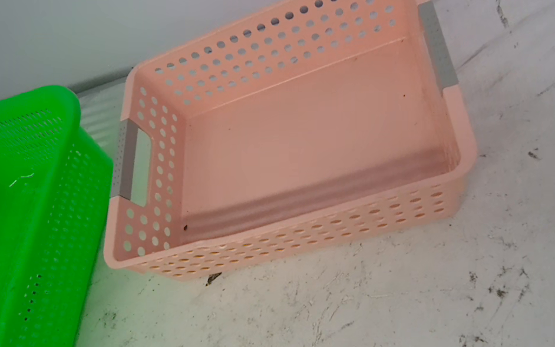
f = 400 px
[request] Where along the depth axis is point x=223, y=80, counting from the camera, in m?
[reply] 0.440 metres
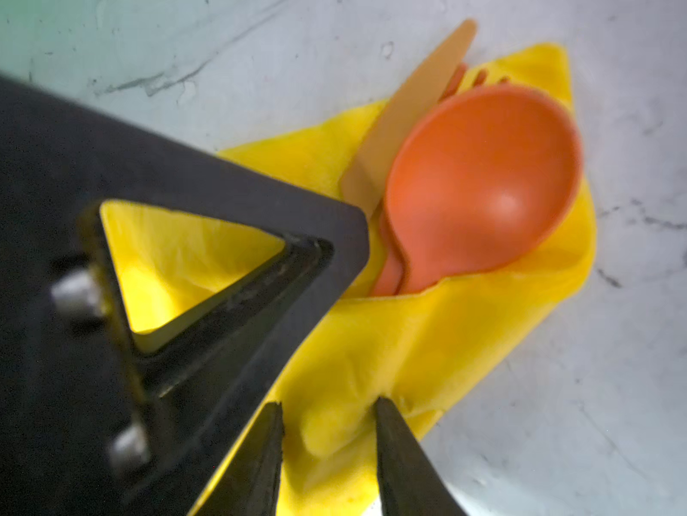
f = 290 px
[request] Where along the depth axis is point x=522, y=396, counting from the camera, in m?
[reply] 0.091 metres
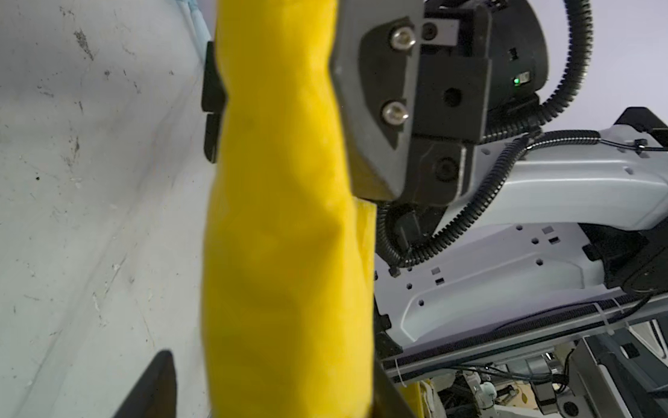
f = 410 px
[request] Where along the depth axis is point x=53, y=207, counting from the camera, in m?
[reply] 0.254 metres
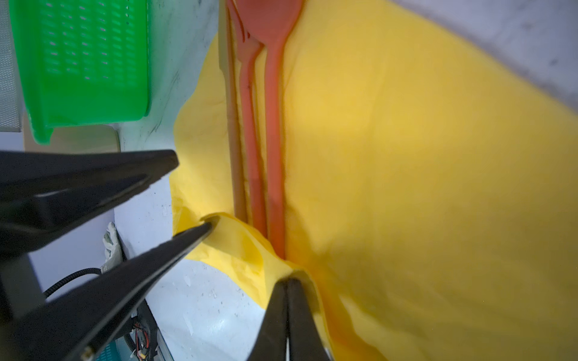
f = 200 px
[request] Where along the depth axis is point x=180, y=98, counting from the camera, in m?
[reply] 0.192 metres
